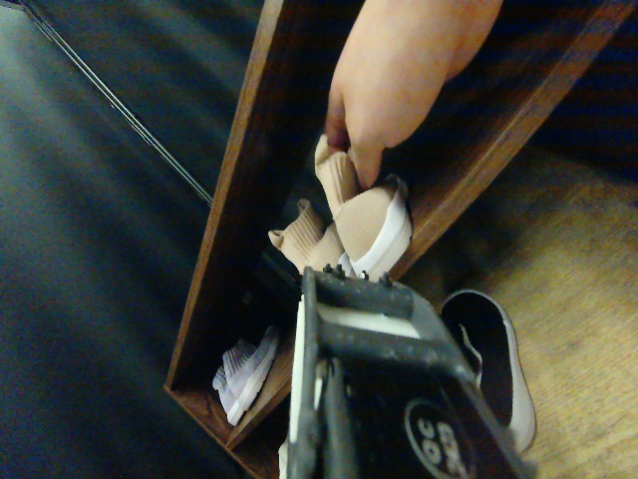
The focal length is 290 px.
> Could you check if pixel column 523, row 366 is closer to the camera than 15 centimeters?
no
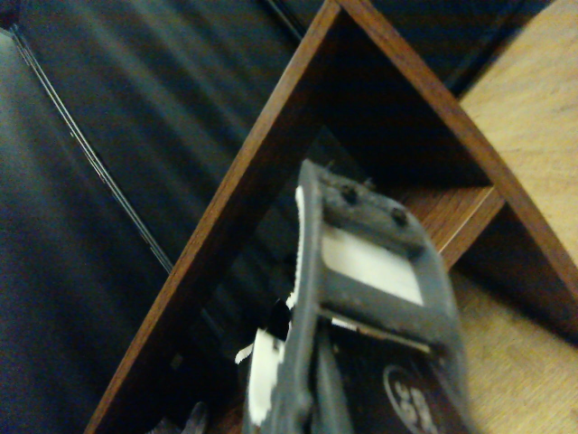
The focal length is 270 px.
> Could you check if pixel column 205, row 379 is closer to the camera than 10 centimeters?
no
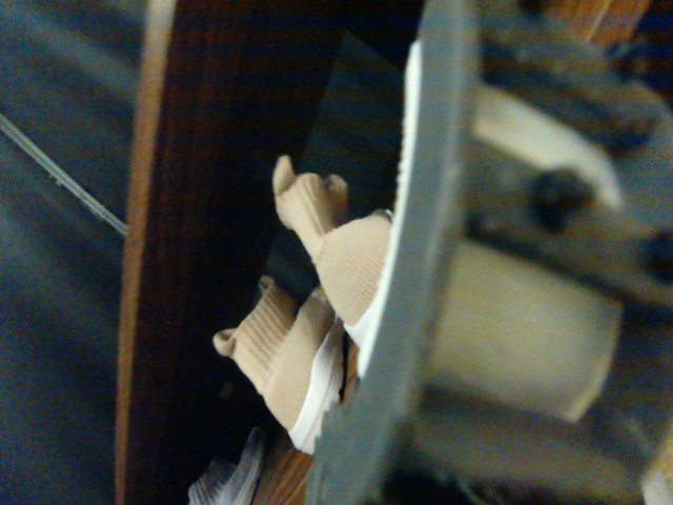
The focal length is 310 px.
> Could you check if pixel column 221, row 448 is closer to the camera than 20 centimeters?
no
